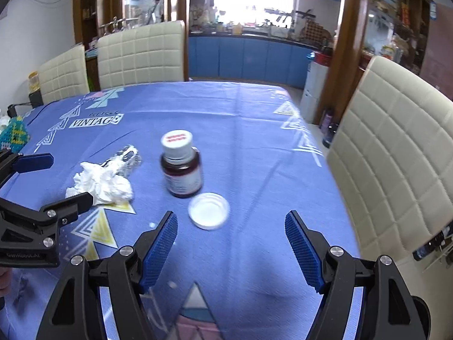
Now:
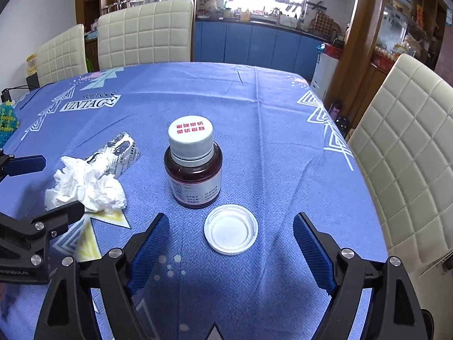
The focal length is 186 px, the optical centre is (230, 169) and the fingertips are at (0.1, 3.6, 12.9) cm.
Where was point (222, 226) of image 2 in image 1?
[202, 209]
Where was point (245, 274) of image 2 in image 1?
[220, 244]
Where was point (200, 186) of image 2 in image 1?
[185, 178]
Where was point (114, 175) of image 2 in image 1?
[123, 176]
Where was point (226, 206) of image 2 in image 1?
[206, 195]
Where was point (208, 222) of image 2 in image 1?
[192, 206]
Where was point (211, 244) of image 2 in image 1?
[193, 221]
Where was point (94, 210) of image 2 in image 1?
[108, 201]
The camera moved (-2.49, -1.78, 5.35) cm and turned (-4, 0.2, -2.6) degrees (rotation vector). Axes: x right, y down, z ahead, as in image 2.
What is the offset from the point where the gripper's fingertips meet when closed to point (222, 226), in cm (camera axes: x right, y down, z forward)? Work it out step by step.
Match in image 1: (202, 209)
Lens distortion: small
Corrected for the turn = (202, 209) rotated by (4, -0.2, 2.6) degrees = (200, 194)
Disparity in y = 194 − 226 = -32 px
Pixels from centre = 194 − 169 = 25 px
Depth = (focal length × move down − pixels from centre × move ahead) ÷ disparity = (186 × (-1.78) − 25 × 5.35) ÷ (-32) = (-331.08 − 133.75) ÷ (-32) = -464.83 ÷ (-32) = 14.5 cm
Right of the camera ≈ -0.6 cm
Down from the camera ≈ 4.6 cm
From the fingertips = (right, down, depth) − fingertips = (-0.6, 4.6, 14.5) − (0.1, 3.6, 12.9) = (-0.7, 1.0, 1.6) cm
Between the fingers? maybe
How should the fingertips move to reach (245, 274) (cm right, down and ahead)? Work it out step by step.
Match in image 1: (220, 244)
Lens distortion: too large to triangulate
Depth by eye ≈ 12.4 cm
Right of the camera ≈ 1.1 cm
Down from the camera ≈ 7.9 cm
From the fingertips = (right, down, depth) − fingertips = (1.1, 7.9, 12.4) − (0.1, 3.6, 12.9) = (1.0, 4.3, -0.5) cm
Between the fingers? no
